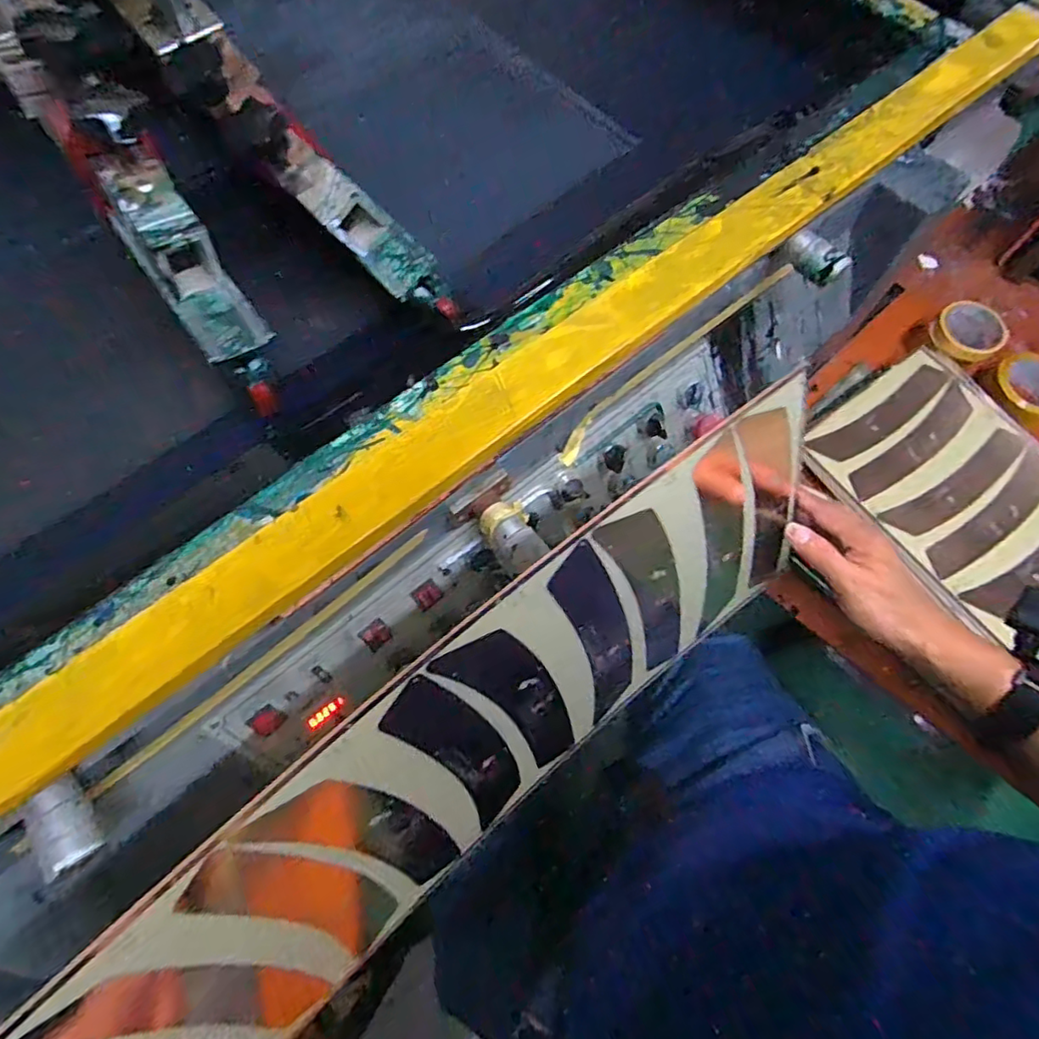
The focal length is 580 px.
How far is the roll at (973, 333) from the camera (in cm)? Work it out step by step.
Edges: (939, 311), (999, 352)
Real size ≈ 10.5 cm
Size in the image = √((999 − 939)² + (352 − 311)²) = 73 px
Distance from the camera = focal length × real size / size in the image = 580 × 10.5 / 73 = 83.4 cm
